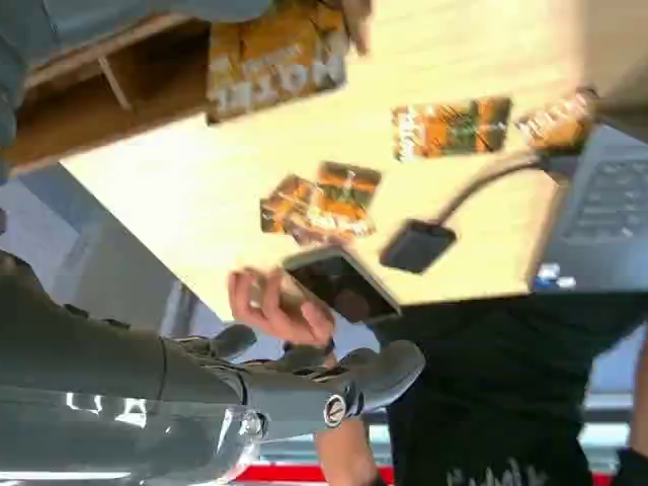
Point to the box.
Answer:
(125,91)

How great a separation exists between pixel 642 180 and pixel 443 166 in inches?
7.71

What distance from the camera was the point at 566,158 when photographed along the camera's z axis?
42.1 centimetres

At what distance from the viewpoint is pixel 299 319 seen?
667mm

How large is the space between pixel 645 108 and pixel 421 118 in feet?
0.612

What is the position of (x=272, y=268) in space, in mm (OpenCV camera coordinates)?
(-76, 38, 639)

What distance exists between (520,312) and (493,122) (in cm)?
47.5

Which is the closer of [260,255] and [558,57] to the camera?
[558,57]

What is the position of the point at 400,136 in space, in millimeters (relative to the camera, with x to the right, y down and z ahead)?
(71, -101, 419)

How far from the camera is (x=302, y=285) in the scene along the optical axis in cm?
65.3

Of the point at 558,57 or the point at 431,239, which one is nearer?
the point at 558,57

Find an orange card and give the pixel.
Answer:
(276,61)

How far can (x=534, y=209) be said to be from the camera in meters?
0.520

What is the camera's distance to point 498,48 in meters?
0.339

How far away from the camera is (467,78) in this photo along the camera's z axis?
36.3cm

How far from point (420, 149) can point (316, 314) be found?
1.071 feet

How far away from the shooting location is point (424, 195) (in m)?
0.496

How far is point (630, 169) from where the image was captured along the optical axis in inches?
17.09

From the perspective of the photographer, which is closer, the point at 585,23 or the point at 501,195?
the point at 585,23
